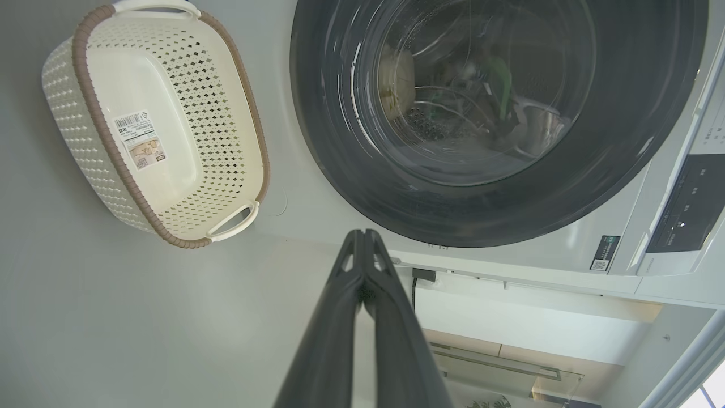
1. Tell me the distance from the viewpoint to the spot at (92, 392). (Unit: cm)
It's roughly 37.7 centimeters from the lens.
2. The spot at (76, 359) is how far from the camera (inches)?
Roughly 14.2 inches.
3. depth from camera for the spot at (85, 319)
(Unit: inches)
14.8 inches.
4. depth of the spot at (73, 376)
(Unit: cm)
Estimated at 35.5 centimeters.
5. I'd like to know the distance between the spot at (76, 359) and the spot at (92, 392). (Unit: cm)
Estimated: 6.0 centimeters.
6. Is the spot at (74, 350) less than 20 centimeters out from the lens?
No.
